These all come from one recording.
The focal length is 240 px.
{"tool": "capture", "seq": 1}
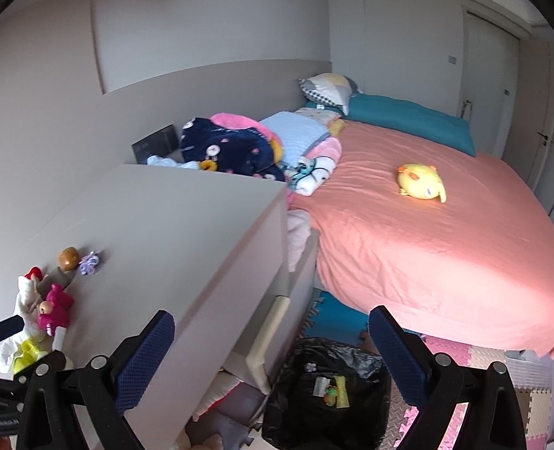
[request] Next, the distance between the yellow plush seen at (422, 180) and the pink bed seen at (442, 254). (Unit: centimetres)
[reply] 31.0
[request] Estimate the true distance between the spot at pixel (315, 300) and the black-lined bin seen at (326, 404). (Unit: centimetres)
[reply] 48.7
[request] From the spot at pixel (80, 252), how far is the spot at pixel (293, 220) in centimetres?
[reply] 57.5
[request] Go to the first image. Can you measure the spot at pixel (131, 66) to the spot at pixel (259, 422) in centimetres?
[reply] 124.1
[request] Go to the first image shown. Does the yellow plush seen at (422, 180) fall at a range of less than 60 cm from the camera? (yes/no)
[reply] No.
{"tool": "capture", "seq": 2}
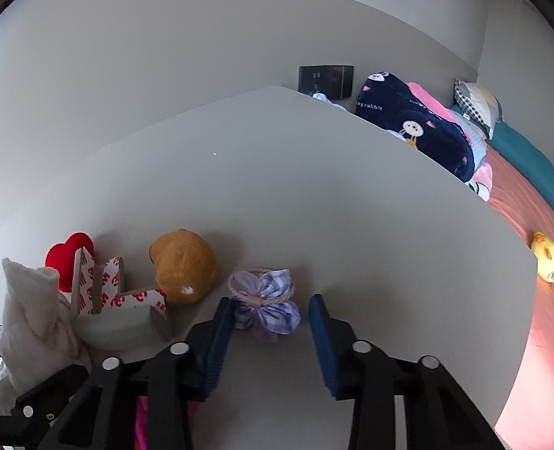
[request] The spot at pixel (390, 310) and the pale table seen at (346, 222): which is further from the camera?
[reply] pale table seen at (346, 222)
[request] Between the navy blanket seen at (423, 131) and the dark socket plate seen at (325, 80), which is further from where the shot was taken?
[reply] dark socket plate
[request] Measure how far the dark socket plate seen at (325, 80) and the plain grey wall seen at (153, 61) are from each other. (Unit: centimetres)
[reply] 35.2
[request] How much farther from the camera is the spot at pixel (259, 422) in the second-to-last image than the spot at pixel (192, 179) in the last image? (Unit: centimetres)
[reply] 43.7
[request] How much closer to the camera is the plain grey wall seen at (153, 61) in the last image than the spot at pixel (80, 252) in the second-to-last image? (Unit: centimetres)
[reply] 4.9
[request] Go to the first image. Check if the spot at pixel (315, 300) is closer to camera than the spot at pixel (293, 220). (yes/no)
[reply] No.
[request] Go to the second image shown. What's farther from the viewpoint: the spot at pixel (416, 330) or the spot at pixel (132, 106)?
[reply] spot at pixel (132, 106)
